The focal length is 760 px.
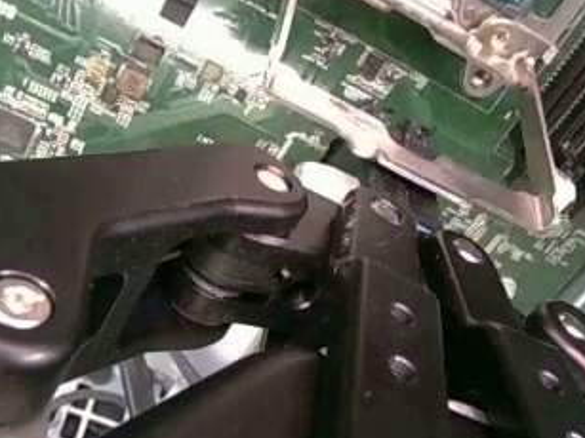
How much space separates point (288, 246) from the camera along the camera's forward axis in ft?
0.38

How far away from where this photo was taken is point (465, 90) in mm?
192

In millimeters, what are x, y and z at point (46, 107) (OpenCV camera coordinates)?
(-64, -29, 200)

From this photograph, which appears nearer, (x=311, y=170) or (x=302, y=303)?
(x=302, y=303)

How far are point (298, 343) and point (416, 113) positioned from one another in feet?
0.36

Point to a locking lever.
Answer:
(540, 141)

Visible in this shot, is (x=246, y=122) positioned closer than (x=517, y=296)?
Yes

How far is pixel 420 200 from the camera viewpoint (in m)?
0.15

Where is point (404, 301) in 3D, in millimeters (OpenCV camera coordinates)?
(14, 11, 96)

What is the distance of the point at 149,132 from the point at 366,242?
4.02 inches

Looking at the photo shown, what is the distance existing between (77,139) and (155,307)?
0.11 meters

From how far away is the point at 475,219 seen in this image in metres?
0.21

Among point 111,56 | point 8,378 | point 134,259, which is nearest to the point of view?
point 8,378

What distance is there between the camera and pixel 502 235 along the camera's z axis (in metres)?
0.22

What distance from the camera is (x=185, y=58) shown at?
0.627 feet

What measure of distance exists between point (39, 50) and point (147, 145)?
3.6 cm

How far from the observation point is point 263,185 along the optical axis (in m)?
0.12

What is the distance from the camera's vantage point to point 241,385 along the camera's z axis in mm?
79
